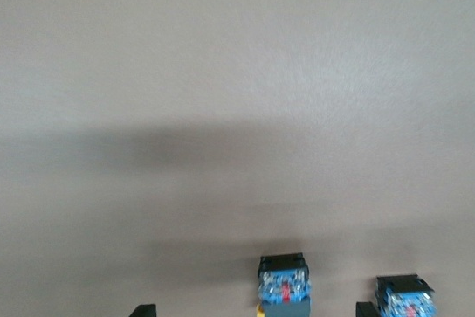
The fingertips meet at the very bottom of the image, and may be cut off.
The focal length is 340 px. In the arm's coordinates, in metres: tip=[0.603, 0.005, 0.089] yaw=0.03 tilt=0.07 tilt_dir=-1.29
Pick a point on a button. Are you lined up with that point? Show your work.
Button: at (285, 315)
Where the gripper would land: (260, 245)
Gap right in the image ~ 0.017 m
Gap up in the image ~ -0.040 m
Image right, in the arm's axes = (cos(yaw), sin(yaw)) = (cos(0.03), sin(0.03)) = (1.000, 0.030)
Image up, in the arm's axes = (-sin(yaw), cos(yaw)) = (-0.030, 1.000)
Move = gap right * image right + gap up * image up = 0.017 * (1.000, 0.030) + (-0.040) * (-0.030, 1.000) = (0.018, -0.039) m
Goal = tip + move = (0.603, 0.005) + (0.018, -0.039) = (0.621, -0.034) m
Length of the move = sqrt(0.018**2 + (-0.039)**2) = 0.043 m
Lined up (within 0.02 m)? 0.043 >= 0.02, so no
